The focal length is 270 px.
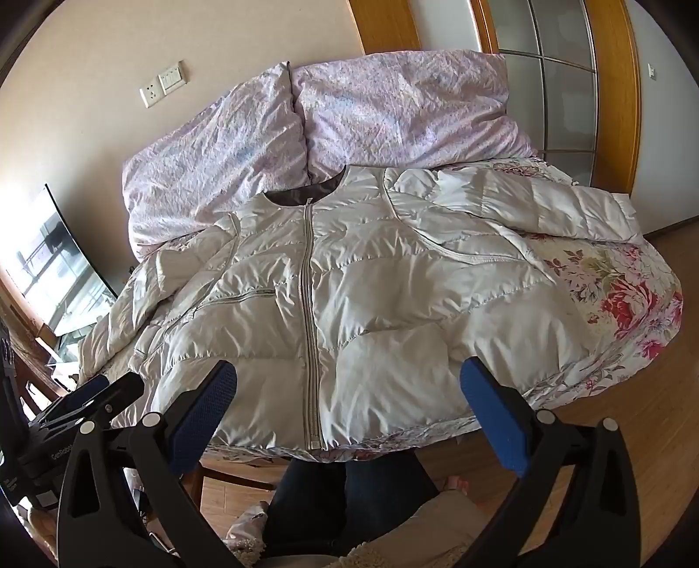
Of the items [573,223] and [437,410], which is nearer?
[437,410]

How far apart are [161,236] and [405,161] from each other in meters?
0.695

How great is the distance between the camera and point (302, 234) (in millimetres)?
435

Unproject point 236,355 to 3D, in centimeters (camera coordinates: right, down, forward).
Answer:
(-12.0, 7.7, 26.2)

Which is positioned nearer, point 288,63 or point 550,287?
point 550,287

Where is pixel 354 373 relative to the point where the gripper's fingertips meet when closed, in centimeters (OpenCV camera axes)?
(0.4, 3.8, 8.7)

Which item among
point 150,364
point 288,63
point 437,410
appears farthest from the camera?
point 288,63

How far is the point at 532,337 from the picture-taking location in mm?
186

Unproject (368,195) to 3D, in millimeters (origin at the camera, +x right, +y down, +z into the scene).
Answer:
(37, -168, 487)

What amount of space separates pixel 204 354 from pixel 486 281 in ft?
1.033

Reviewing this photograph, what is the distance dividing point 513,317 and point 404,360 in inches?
4.23

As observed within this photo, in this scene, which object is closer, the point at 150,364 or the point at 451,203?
the point at 150,364

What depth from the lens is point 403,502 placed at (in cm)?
27.8

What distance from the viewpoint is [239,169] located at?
575 mm

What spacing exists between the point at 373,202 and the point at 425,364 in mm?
334

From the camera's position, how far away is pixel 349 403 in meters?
0.198

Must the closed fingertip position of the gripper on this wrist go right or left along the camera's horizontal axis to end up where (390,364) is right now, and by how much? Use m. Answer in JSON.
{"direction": "right", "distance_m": 0.033}

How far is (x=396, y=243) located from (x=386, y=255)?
0.026 meters

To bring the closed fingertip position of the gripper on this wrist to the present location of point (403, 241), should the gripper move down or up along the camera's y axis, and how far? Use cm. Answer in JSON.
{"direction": "up", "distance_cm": 9.1}

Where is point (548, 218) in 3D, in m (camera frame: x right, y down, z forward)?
(0.317, -0.104, 0.328)

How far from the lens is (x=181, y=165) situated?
0.581 m

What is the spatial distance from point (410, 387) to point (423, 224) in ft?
0.766

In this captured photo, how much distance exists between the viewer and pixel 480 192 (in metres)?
0.377

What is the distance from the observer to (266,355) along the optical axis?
264mm

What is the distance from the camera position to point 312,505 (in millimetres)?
337

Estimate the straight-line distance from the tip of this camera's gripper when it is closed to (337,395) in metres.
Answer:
0.097

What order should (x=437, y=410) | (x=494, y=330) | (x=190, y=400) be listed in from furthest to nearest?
1. (x=494, y=330)
2. (x=437, y=410)
3. (x=190, y=400)
